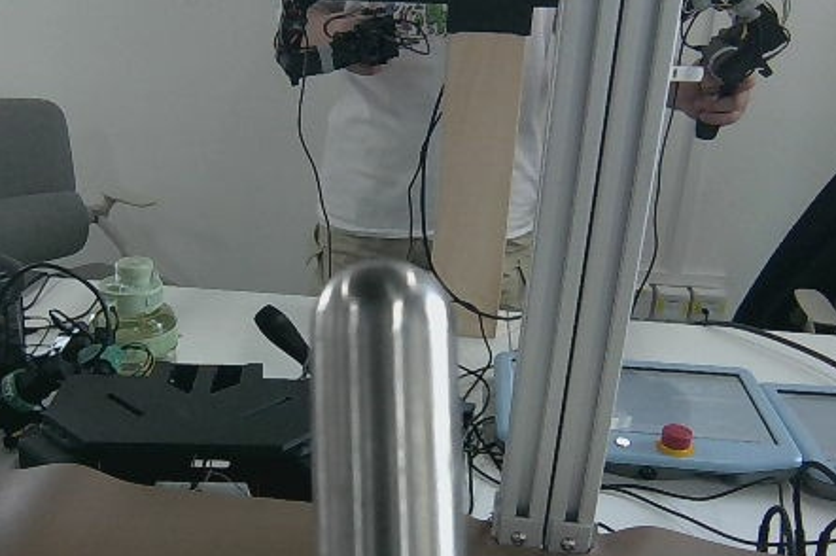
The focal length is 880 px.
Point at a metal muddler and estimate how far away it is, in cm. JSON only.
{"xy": [388, 413], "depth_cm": 10.1}
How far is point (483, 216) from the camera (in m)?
1.14
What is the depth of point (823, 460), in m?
0.88
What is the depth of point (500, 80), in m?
1.08
